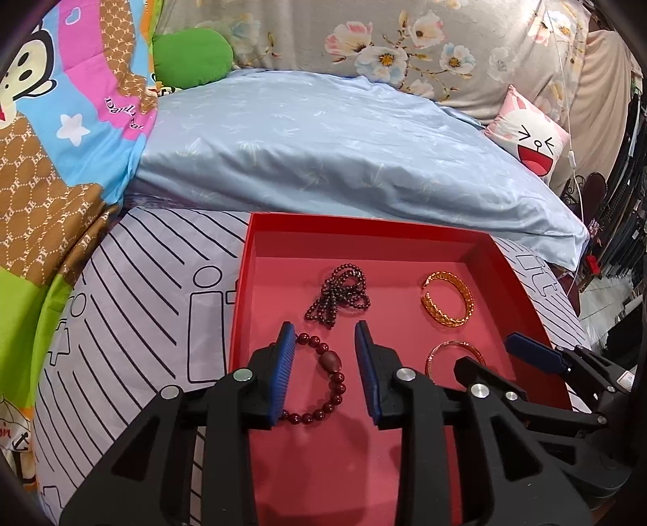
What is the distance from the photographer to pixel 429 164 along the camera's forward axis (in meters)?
0.36

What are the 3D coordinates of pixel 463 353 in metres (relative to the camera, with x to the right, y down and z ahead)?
(0.120, 0.078, 0.180)

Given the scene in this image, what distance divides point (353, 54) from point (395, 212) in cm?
85.6

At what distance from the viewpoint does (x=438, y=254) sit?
0.24m

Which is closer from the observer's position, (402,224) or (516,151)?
(402,224)

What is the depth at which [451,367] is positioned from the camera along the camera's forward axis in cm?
17.0

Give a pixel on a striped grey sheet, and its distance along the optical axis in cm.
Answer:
[142,283], 17.7 cm

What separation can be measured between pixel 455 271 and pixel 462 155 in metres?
0.37

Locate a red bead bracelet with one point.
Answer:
(330, 384)

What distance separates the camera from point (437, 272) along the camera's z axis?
0.23m

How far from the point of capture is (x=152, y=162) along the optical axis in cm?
26.8

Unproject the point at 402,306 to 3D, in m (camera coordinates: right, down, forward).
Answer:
(0.068, 0.038, 0.205)

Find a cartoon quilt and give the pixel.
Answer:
(61, 142)

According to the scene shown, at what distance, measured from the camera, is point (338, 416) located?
0.14 meters

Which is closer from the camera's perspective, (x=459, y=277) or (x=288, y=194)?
(x=459, y=277)

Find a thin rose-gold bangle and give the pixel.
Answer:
(445, 352)

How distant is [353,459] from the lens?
119 millimetres

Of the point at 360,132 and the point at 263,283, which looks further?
the point at 360,132

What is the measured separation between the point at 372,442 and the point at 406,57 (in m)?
1.19

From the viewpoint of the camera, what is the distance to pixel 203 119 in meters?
0.35

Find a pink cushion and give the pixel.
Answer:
(530,138)

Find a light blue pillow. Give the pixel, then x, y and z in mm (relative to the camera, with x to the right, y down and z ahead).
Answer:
(324,150), at (0, -152, 314)

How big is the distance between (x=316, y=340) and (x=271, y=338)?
3.2 cm
